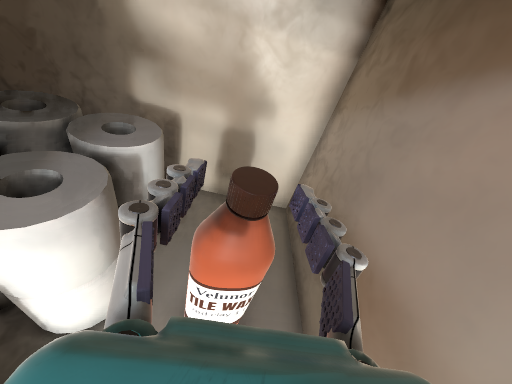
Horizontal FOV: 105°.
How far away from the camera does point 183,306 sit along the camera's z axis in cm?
30.0

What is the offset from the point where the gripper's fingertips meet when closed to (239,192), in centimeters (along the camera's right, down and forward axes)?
(-0.7, 0.0, -1.6)

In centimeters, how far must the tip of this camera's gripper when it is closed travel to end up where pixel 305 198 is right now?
4.1

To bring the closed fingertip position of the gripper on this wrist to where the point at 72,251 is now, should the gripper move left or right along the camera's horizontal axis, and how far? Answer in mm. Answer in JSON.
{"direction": "left", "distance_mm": 156}

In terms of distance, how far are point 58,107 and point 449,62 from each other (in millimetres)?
454

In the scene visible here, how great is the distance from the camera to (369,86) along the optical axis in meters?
0.287

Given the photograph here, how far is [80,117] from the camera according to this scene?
266mm

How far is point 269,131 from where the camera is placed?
1.366 ft

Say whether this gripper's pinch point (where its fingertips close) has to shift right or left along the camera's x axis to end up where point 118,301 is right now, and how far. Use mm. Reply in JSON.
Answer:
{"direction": "left", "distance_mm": 36}

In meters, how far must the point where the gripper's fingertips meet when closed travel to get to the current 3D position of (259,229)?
0.032

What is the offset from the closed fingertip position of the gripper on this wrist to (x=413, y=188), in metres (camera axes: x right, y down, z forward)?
(0.151, -0.004, 0.033)

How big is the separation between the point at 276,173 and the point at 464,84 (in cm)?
34.4

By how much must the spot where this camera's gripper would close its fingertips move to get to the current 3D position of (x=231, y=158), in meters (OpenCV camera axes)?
(-0.052, -0.079, 0.308)

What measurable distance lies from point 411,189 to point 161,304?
351 millimetres

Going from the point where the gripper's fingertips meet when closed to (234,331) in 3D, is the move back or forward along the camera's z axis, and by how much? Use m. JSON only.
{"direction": "back", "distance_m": 0.105}

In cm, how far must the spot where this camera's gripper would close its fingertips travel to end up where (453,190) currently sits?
15.5

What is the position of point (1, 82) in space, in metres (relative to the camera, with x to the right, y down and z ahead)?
(-0.480, -0.207, 0.372)

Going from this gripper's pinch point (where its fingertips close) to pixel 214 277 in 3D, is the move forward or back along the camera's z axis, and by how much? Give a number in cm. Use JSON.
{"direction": "forward", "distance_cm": 2.6}

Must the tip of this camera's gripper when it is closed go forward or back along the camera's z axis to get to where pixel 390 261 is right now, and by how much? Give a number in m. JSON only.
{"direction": "forward", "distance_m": 0.040}

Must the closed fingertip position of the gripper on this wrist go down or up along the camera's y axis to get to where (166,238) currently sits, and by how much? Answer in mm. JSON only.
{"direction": "down", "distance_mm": 22}
